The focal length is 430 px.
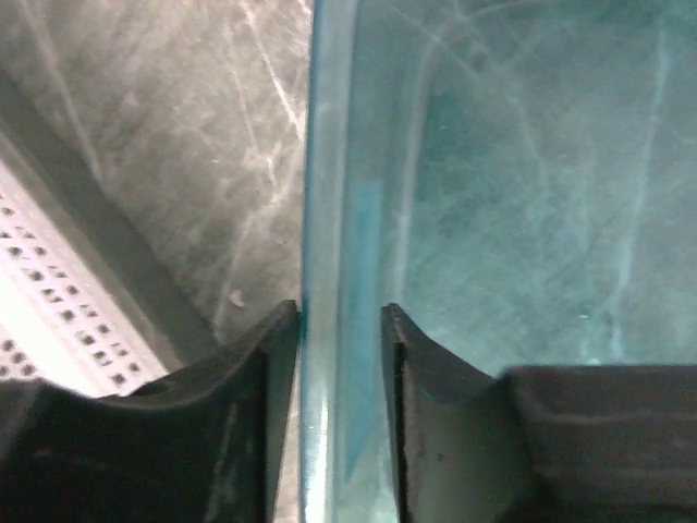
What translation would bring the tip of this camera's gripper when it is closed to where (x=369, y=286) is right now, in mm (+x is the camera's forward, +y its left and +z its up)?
(77, -10, 2)

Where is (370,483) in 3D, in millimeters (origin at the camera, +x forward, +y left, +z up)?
(250, -8, -132)

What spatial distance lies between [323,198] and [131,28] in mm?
135

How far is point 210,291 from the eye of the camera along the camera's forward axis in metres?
0.243

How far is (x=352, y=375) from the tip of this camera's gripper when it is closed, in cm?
10.0

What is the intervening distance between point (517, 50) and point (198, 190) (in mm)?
176

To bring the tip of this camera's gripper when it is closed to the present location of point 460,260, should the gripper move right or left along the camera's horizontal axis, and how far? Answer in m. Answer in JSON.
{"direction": "right", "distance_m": 0.056}

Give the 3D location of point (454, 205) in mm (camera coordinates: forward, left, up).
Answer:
(216, -49, 27)

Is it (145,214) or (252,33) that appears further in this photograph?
(145,214)

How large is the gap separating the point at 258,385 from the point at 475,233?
0.525 ft

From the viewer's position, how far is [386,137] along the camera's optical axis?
0.702ft

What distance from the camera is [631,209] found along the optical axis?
0.205 m

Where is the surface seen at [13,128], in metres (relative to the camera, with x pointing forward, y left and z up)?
(0.241, 0.195, 0.074)

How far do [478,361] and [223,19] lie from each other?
0.221 meters

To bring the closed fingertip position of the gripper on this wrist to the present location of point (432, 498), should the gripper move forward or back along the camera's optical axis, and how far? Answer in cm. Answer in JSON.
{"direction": "back", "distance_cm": 7.4}

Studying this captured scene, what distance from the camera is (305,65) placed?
0.698 ft

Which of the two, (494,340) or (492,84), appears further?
(494,340)

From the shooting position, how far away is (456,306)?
22.5 cm

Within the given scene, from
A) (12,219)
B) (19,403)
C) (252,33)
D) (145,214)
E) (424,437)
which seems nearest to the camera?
(19,403)

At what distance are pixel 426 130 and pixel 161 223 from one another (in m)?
0.153

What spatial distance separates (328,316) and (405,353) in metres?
0.137

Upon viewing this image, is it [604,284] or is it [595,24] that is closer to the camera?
[595,24]

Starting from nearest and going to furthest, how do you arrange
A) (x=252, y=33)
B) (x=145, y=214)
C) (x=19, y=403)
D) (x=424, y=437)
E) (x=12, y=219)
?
(x=19, y=403)
(x=424, y=437)
(x=12, y=219)
(x=252, y=33)
(x=145, y=214)

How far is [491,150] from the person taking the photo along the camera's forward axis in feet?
0.685

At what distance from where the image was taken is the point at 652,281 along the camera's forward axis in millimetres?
210

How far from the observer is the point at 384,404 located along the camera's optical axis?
0.240 meters

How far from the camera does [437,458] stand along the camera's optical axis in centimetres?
6.7
